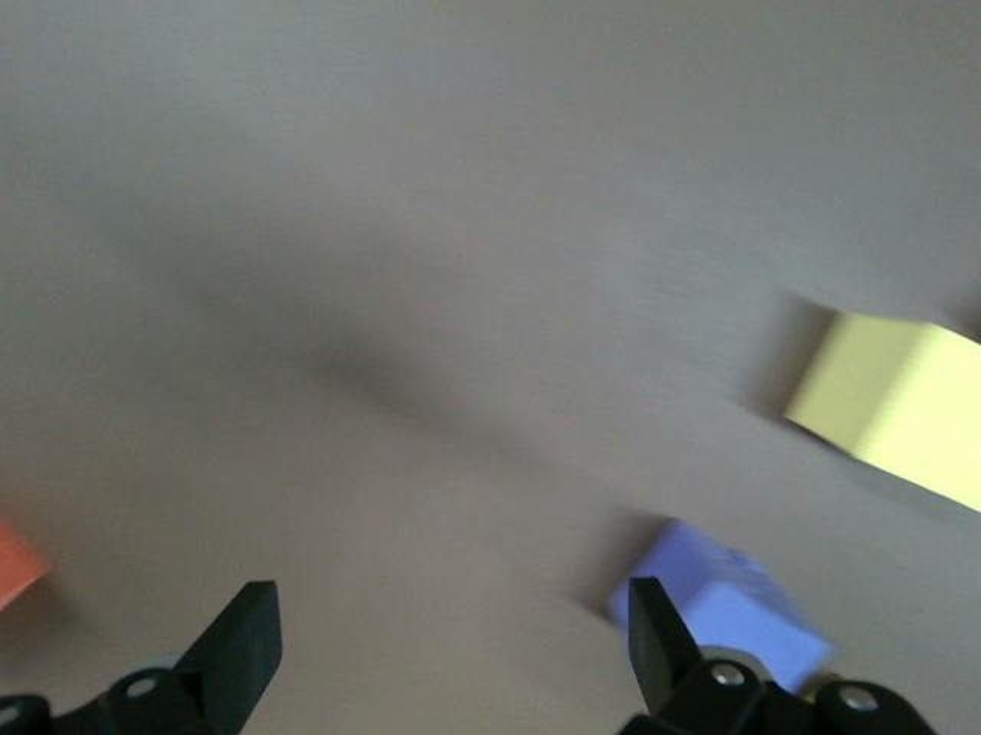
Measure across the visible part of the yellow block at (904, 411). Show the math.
Actual size ≈ 6.0 cm
Edge pixels: (880, 468), (941, 327)
Apparent size = √((941 − 880)² + (468 − 327)²) = 154 px
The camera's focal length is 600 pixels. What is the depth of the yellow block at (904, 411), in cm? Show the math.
Depth = focal length × actual size ÷ apparent size = 600 × 6.0 ÷ 154 = 23.4 cm
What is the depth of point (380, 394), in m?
0.30
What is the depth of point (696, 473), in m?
0.30
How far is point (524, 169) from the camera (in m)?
0.28
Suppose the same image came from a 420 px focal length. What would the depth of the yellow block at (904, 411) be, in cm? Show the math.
Depth = focal length × actual size ÷ apparent size = 420 × 6.0 ÷ 154 = 16.4 cm
